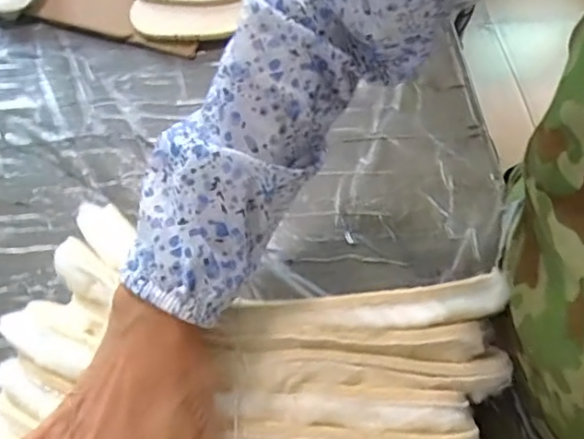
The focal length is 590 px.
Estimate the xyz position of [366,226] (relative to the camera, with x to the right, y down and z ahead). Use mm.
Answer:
(58, 5, 473)

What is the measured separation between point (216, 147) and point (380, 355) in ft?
0.515

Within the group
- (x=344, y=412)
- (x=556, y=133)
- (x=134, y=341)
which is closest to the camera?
(x=556, y=133)

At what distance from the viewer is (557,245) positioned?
0.260m

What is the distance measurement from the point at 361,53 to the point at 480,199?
0.210m

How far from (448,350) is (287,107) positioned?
6.78 inches

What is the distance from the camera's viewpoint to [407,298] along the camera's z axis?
0.363 meters

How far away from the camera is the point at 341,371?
0.347 m

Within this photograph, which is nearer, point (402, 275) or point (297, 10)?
point (297, 10)

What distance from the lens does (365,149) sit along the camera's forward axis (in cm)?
50.9

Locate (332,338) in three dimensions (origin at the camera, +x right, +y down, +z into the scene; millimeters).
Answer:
(22, 67, 346)

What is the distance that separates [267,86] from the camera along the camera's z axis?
11.59 inches

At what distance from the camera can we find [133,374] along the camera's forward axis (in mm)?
285

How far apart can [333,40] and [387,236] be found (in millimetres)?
202

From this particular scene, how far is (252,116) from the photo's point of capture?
297 millimetres

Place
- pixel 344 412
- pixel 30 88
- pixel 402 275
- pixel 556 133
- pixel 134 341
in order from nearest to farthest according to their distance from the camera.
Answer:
pixel 556 133, pixel 134 341, pixel 344 412, pixel 402 275, pixel 30 88

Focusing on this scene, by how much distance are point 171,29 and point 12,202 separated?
0.228 meters

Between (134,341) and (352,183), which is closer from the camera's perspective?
(134,341)

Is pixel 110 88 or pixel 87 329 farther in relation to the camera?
pixel 110 88

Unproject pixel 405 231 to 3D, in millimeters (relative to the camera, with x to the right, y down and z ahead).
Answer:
(89, 9, 474)

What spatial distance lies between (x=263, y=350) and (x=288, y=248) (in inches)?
5.38

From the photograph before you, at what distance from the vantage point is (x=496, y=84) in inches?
43.78

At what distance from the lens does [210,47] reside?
55.7 cm
